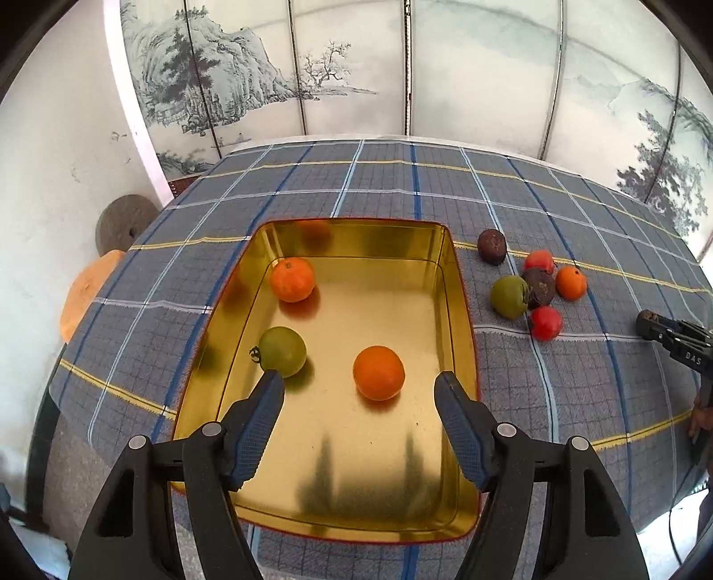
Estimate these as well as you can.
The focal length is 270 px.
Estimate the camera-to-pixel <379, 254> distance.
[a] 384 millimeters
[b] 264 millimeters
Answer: [b] 264 millimeters
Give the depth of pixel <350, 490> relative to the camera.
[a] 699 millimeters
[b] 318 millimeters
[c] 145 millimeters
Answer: [c] 145 millimeters
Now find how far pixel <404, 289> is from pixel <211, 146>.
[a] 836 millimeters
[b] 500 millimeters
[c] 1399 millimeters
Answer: [c] 1399 millimeters
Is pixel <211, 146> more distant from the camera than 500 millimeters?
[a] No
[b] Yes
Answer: [b] Yes
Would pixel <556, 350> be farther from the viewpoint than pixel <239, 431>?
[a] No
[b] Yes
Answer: [b] Yes
